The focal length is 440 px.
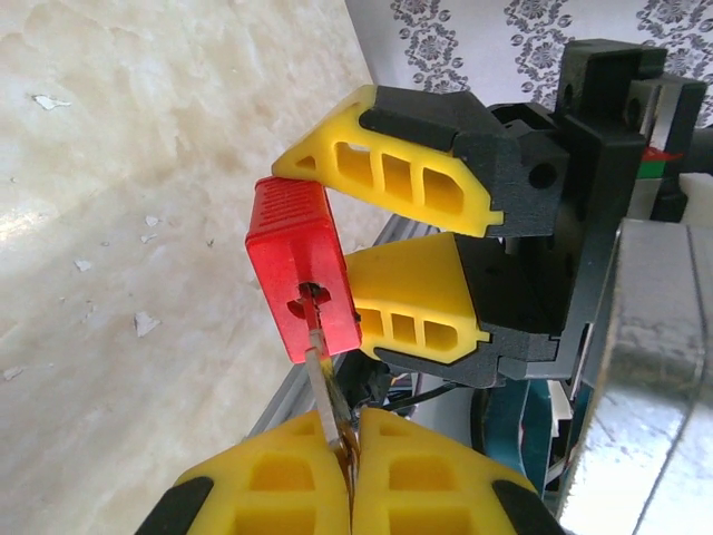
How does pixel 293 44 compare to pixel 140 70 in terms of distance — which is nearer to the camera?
pixel 140 70

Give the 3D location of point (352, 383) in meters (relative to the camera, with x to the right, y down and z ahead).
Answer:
(0.003, 0.101, 0.393)

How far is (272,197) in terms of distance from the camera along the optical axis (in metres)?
0.117

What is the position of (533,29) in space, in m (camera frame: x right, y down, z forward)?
(0.228, -0.299, 0.536)

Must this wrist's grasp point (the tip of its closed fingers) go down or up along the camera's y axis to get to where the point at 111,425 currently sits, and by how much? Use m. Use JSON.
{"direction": "down", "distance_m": 0.039}

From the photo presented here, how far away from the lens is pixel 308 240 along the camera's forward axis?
0.100 meters

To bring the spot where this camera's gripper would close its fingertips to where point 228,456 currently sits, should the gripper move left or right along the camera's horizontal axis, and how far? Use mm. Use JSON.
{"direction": "left", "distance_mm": 20}

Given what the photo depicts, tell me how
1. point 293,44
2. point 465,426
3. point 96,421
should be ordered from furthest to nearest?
point 465,426 > point 293,44 > point 96,421

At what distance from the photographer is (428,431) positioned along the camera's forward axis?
8.0 cm

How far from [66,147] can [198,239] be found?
86 mm

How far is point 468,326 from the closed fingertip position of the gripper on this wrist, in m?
0.049

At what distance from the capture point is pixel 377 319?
0.463ft

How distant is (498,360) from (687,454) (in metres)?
0.075

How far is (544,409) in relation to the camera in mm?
804

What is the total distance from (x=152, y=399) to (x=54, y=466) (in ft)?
0.169

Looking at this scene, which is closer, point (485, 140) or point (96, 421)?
point (485, 140)

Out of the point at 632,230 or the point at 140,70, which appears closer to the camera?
the point at 632,230

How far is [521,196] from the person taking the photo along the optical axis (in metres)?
0.103

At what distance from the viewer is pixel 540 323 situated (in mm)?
120

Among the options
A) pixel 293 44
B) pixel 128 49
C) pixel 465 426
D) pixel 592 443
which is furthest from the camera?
pixel 465 426

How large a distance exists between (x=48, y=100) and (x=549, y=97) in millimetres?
561

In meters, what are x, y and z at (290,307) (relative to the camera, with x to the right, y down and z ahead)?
(-0.015, 0.009, 0.109)

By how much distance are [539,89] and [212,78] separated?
0.444 m

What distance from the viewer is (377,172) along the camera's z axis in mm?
113

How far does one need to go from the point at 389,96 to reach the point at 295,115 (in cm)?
29.4

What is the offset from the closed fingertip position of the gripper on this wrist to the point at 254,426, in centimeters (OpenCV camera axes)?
(-6.3, 6.8, 19.3)

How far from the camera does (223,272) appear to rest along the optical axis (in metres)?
0.286
